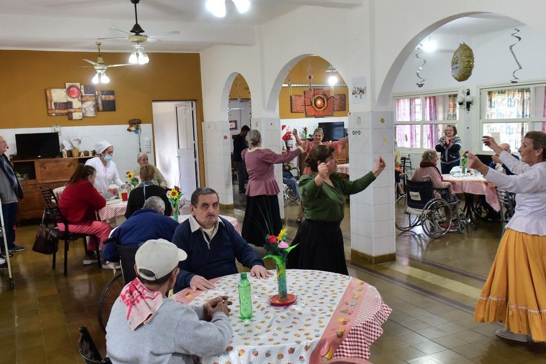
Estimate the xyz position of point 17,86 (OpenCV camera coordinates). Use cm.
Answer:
(-459, -171, 972)

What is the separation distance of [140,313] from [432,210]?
5.78m

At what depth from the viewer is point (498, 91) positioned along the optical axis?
10.1 metres

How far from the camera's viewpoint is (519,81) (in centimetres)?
956

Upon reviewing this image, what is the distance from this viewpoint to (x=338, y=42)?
21.1ft

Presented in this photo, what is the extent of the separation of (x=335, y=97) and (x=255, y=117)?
4.71 m

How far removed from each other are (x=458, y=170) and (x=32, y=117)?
7.55 metres

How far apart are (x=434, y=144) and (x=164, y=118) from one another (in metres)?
6.04

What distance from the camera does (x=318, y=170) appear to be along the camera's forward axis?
4.07 m

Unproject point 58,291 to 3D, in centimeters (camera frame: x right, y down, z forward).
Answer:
(-226, 115, 562)

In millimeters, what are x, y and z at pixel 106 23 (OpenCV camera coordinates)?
(-2414, -2307, 7841)

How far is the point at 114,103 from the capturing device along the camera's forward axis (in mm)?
10504

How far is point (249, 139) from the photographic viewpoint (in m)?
6.56

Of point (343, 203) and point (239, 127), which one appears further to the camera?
point (239, 127)

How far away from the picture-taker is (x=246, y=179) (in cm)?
1115

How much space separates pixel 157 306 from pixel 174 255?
0.68 feet

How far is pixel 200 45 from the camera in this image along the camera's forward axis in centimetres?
1008

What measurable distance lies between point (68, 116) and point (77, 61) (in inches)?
40.7

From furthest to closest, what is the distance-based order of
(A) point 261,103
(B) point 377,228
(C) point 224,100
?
(C) point 224,100 → (A) point 261,103 → (B) point 377,228

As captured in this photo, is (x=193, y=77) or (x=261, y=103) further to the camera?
(x=193, y=77)

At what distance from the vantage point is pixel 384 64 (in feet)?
18.5

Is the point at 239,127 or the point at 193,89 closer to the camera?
the point at 193,89

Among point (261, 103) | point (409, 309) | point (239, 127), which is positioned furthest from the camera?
point (239, 127)
